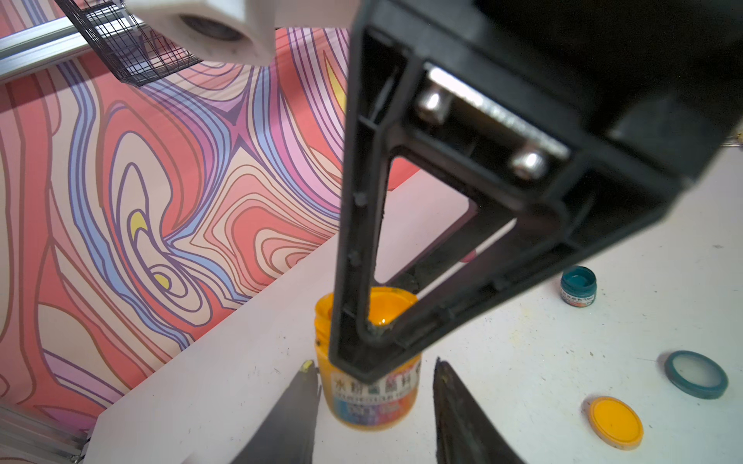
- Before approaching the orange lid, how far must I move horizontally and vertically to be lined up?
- 20.2 cm right and 14.5 cm down.
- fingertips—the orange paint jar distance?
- ~1.7 cm.
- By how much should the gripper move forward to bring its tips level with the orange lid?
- ~6.2 cm.
